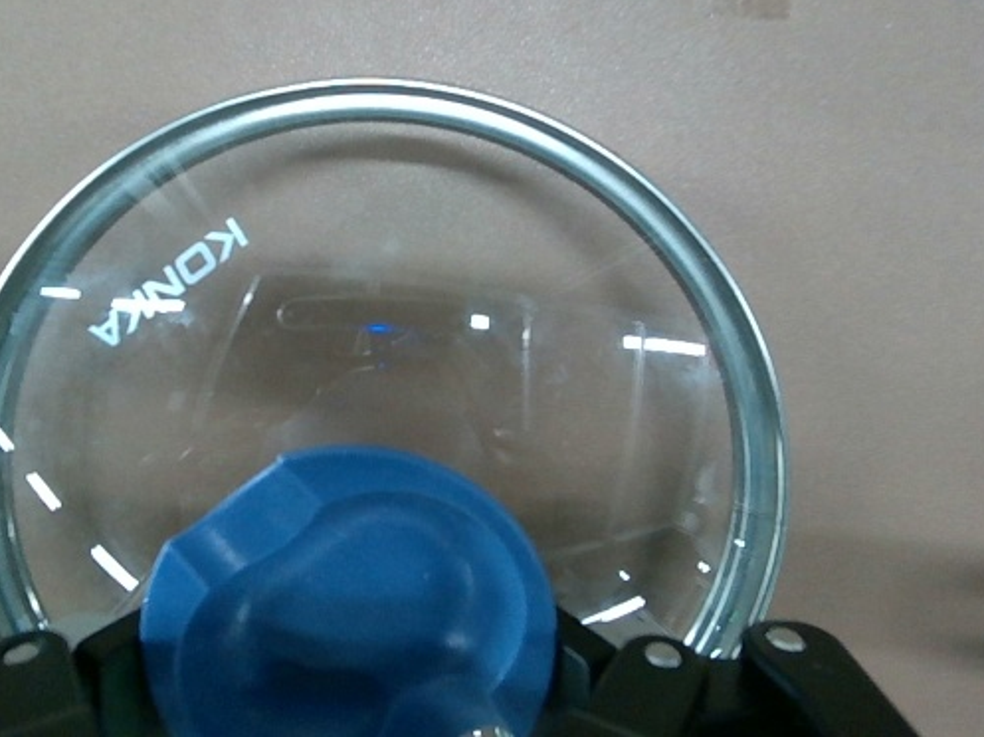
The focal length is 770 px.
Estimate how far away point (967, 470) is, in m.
0.196
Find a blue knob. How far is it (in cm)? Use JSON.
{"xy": [359, 597], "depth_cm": 10.3}
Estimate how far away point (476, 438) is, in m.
0.174
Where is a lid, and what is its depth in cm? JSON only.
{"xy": [406, 266], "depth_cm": 16.8}
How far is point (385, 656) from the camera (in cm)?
10.3
